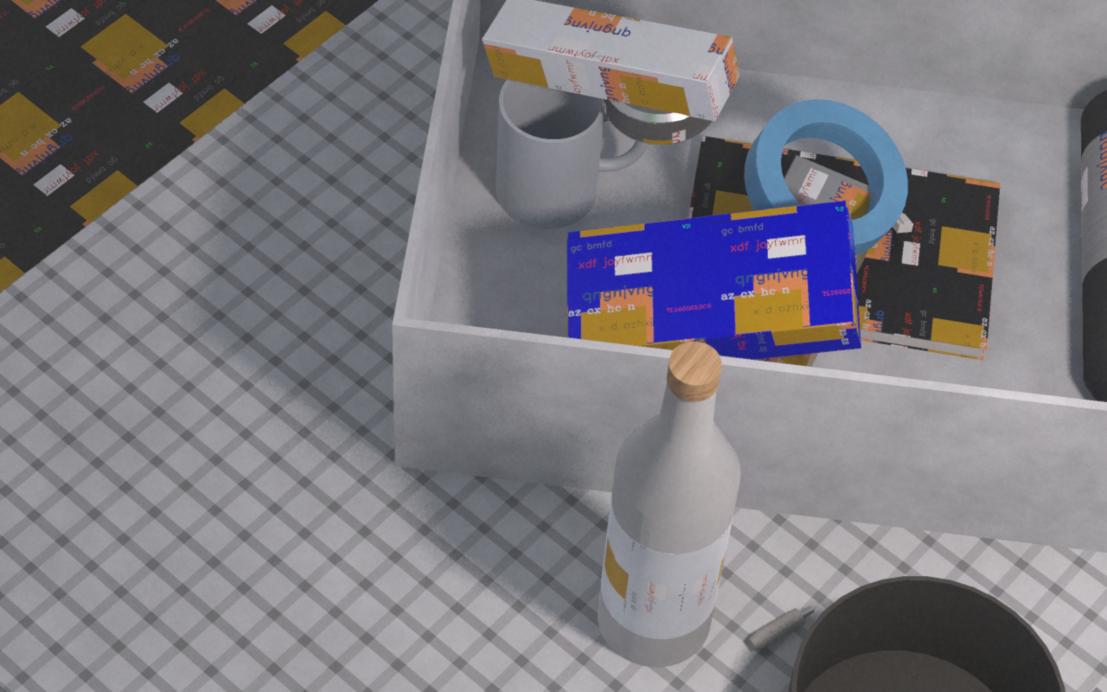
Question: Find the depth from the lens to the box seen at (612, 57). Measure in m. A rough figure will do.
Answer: 1.7

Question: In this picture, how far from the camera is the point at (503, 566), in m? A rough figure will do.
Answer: 1.6

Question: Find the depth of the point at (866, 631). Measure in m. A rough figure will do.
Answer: 1.6

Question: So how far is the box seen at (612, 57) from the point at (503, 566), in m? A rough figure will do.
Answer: 0.4

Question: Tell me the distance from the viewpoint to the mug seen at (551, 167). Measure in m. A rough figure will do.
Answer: 1.7

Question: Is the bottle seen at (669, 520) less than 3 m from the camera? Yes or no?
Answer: Yes.

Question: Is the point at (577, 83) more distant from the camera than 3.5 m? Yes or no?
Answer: No.

